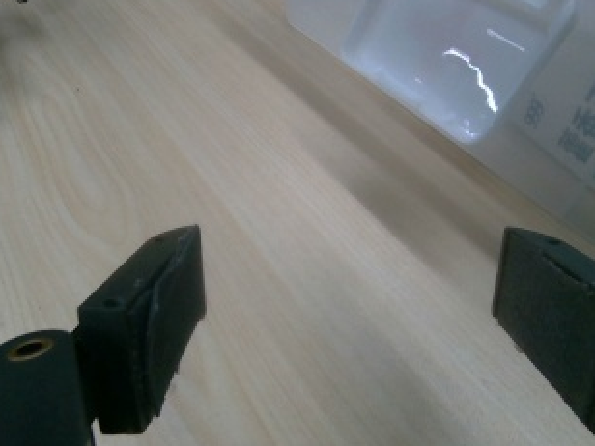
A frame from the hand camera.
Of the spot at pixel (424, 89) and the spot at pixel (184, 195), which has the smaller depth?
the spot at pixel (424, 89)
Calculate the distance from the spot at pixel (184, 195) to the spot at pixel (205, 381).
roughly 8.8 centimeters
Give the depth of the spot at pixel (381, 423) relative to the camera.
roughly 14.4 centimeters
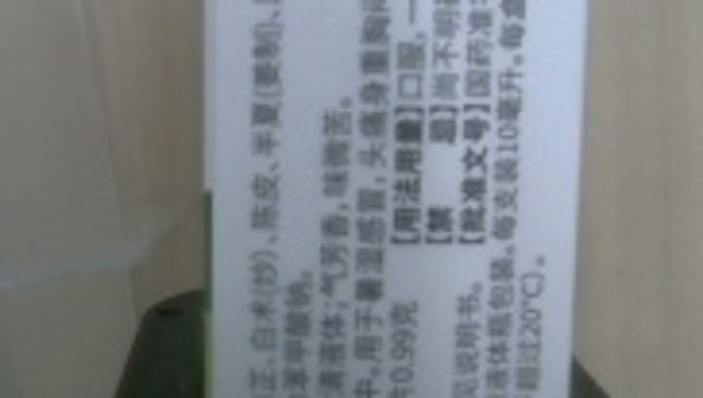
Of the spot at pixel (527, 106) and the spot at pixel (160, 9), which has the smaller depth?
the spot at pixel (527, 106)
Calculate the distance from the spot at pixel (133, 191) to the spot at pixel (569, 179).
roughly 11.7 centimeters
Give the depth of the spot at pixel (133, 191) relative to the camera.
roughly 17.1 centimeters
